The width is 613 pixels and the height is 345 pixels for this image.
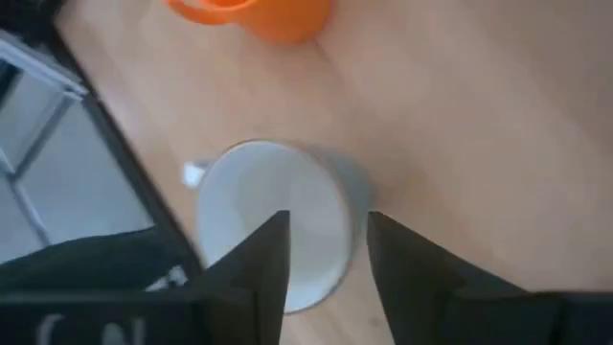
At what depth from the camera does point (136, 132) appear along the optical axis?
14.07 inches

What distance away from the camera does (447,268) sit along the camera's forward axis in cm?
6.5

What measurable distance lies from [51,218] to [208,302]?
525 millimetres

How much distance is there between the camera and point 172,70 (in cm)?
32.8

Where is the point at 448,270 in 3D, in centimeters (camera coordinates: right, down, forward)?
(3.0, 2.0, 6.4)

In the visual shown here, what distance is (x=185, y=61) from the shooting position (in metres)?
0.320

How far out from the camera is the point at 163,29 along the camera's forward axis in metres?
0.328

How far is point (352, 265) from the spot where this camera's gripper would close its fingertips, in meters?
0.171

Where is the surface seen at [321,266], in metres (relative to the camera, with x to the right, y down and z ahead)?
(0.009, 0.045, 0.151)

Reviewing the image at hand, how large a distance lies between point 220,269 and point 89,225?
0.428m

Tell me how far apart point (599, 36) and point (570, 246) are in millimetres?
134

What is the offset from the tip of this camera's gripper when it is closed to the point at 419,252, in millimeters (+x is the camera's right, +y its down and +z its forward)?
(16, 0, -37)

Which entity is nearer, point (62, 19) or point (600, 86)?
point (600, 86)

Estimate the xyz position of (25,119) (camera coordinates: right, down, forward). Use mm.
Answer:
(-392, -76, 436)

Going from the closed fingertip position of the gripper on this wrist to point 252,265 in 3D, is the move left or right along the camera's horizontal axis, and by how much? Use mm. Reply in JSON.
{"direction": "left", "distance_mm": 21}

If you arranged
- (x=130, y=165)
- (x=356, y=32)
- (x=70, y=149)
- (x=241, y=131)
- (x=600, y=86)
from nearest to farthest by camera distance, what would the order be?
(x=600, y=86), (x=356, y=32), (x=241, y=131), (x=130, y=165), (x=70, y=149)

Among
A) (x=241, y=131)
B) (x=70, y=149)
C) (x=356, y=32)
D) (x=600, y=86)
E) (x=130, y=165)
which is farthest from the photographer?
(x=70, y=149)

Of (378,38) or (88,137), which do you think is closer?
(378,38)

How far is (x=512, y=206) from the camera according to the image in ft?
0.710

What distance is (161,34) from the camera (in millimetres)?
330

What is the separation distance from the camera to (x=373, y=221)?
0.325ft

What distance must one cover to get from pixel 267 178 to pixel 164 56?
249 mm

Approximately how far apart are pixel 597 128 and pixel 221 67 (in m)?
0.296

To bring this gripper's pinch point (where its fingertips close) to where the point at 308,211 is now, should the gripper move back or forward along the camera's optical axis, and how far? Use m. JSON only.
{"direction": "forward", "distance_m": 0.042}

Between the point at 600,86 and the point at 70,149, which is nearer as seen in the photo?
the point at 600,86

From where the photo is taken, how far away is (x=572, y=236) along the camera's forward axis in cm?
20.4

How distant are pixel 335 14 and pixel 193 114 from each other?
0.555ft
